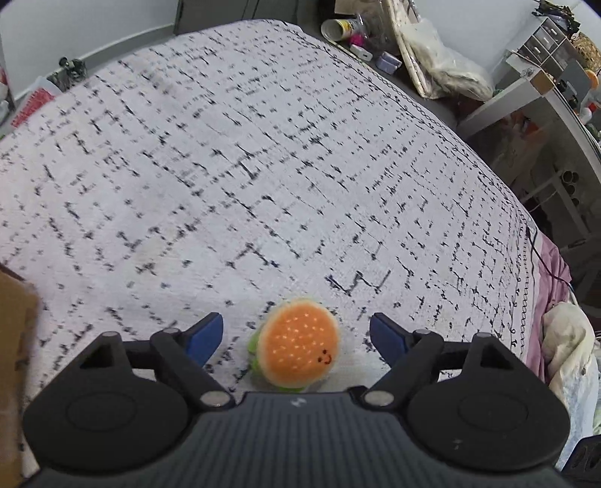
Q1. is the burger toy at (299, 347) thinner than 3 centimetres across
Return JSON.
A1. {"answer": false}

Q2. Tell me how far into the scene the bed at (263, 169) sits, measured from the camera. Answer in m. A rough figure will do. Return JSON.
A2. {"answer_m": 0.24}

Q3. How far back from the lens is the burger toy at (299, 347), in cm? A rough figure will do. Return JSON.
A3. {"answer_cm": 15}

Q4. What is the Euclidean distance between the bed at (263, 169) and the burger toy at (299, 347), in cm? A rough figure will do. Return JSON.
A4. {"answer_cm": 15}

